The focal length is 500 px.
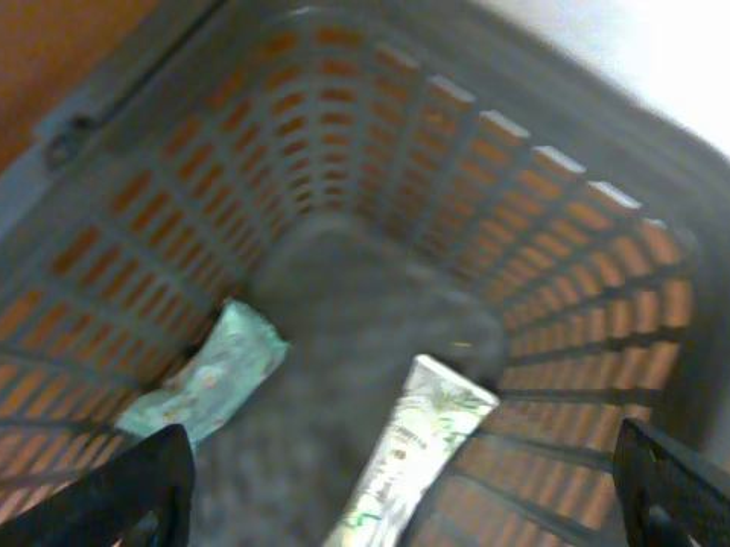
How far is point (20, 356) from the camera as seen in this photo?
242 millimetres

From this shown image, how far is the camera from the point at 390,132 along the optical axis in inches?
12.49

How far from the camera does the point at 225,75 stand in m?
0.243

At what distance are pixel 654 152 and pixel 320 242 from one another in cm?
28.9

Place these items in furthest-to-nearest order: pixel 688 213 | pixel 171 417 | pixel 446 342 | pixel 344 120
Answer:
pixel 446 342 > pixel 171 417 > pixel 344 120 > pixel 688 213

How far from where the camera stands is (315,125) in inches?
13.06

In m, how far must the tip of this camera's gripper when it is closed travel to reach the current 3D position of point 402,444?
0.300

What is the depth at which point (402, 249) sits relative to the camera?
1.461 ft

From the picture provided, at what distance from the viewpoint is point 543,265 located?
335mm

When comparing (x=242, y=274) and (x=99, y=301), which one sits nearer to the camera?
(x=99, y=301)

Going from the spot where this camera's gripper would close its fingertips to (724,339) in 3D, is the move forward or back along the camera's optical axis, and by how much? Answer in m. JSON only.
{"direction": "forward", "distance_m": 0.109}

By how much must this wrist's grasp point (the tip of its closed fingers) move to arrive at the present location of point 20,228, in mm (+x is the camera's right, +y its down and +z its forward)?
(-138, -51, 104)

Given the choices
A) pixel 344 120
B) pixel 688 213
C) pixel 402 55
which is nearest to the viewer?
pixel 688 213

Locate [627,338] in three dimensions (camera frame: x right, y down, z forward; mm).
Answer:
(150, 37, 269)

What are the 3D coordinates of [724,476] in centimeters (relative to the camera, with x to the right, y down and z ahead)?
(5.2, 2.9, 6.6)

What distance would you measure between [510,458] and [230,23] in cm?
29.5

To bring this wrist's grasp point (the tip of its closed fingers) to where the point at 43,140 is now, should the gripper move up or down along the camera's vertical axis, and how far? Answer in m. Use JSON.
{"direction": "up", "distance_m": 0.084}

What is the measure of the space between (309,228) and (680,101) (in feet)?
1.109

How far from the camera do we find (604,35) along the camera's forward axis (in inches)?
15.45

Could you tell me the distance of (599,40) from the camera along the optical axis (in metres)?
0.397

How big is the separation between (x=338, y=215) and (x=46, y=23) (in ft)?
0.891

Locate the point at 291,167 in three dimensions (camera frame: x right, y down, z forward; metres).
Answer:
(-0.052, -0.076, 0.360)

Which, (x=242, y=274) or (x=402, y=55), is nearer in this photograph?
(x=402, y=55)

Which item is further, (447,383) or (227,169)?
(447,383)

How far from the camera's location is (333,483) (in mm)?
400

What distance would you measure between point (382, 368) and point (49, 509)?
36.8 centimetres

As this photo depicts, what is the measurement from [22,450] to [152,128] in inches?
7.82
